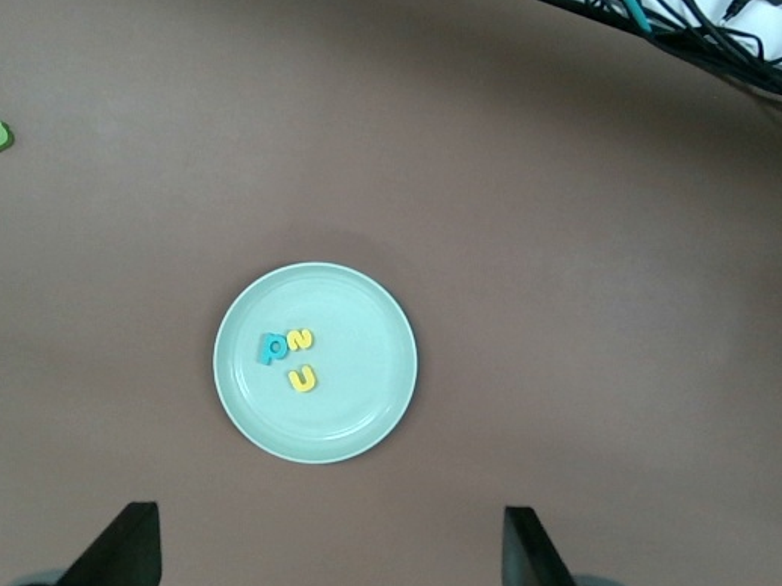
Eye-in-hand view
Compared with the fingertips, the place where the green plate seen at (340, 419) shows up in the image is higher.
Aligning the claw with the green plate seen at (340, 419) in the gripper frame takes 20 millimeters to the left and 104 millimeters down.
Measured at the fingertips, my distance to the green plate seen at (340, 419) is 434 millimeters.
